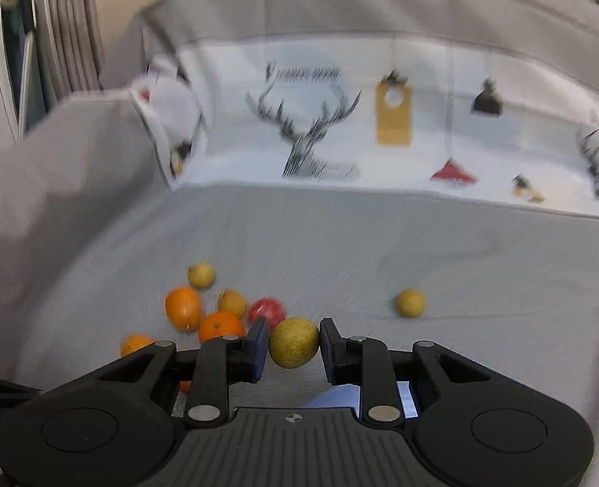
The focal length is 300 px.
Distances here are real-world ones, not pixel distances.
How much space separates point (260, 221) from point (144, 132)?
8.78 inches

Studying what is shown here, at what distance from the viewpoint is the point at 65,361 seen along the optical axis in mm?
218

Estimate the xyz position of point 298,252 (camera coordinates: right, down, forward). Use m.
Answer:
(-0.002, 0.010, 0.335)

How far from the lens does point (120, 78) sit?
0.56 m

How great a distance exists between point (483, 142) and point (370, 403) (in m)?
0.53

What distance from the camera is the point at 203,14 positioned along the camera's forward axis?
0.43 m

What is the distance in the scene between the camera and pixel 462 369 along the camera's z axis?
2.89 inches

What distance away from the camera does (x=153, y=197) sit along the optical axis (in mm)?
429

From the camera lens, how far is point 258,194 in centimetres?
43.0

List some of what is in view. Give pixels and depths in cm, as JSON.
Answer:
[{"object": "yellow-green fruit", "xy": [293, 342], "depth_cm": 12.9}]

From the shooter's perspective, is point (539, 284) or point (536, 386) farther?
point (539, 284)

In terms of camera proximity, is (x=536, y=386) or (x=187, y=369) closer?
(x=187, y=369)

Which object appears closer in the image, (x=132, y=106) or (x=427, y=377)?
(x=427, y=377)

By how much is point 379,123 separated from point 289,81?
0.17 meters

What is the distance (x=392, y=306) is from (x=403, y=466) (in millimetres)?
244

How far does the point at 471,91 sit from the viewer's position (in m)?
0.41

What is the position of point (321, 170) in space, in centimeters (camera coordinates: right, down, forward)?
(3.5, -11.5, 47.5)

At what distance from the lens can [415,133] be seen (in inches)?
18.60
